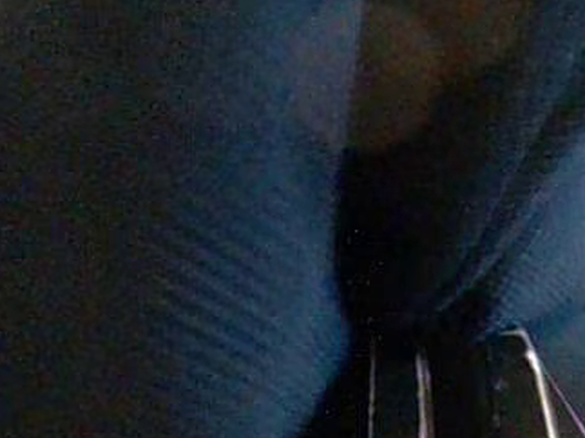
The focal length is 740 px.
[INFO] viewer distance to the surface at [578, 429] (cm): 7.1
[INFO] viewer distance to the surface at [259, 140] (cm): 6.3
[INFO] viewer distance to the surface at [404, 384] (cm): 7.5
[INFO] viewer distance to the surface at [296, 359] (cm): 6.9
